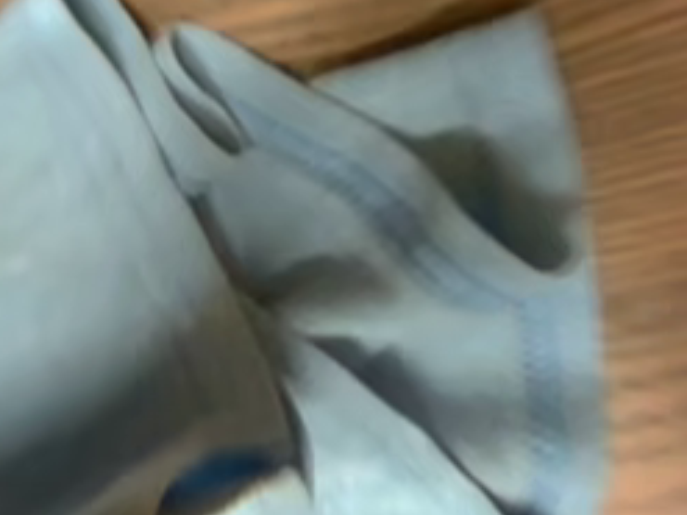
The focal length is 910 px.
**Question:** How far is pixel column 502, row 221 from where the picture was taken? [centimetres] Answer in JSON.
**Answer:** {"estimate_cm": 18.5}

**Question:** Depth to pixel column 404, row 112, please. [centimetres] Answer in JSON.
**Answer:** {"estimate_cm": 17.9}

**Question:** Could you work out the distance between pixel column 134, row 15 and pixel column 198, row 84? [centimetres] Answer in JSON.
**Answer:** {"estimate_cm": 1.9}

